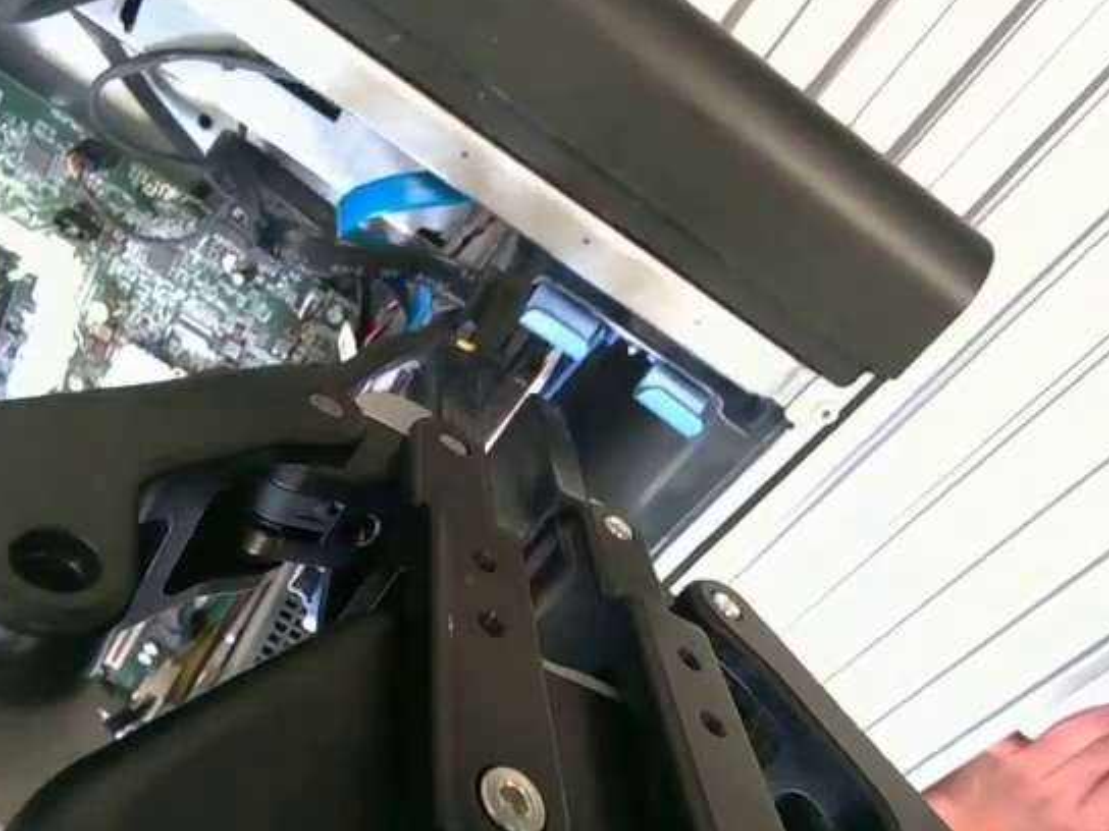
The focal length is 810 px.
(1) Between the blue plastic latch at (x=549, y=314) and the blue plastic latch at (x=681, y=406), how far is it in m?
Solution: 0.036 meters
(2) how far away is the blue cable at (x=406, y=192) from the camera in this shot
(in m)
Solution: 0.165 meters
